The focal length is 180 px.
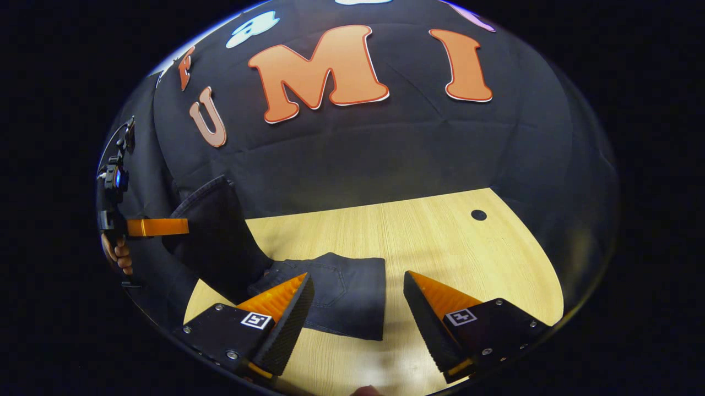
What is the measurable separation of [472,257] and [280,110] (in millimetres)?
694

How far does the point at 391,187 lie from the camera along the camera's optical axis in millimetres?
583

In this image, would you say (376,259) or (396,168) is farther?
(396,168)

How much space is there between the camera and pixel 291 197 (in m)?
0.658

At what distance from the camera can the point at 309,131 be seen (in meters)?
0.460

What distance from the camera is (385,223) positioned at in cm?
55.0

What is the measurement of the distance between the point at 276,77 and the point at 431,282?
57.9 centimetres

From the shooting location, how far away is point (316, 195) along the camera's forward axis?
0.638 m

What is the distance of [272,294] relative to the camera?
0.102m

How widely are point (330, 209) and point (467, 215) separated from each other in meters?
0.499

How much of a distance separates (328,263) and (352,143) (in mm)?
372

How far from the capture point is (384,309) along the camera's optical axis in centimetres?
30.4

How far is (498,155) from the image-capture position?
16.67 inches

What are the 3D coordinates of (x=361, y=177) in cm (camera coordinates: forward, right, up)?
(56.5, 2.4, 9.2)

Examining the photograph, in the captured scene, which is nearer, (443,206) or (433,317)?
(433,317)

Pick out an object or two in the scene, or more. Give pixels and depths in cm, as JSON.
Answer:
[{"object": "wooden table", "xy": [441, 242], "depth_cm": 43.1}, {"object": "dark jeans", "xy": [343, 301], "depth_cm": 32.8}, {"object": "black cloth wall", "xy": [385, 153], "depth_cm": 49.2}]

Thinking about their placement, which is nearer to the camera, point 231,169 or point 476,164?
point 476,164

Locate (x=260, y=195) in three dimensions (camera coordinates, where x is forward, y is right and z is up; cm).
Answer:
(66.7, -38.9, 3.3)
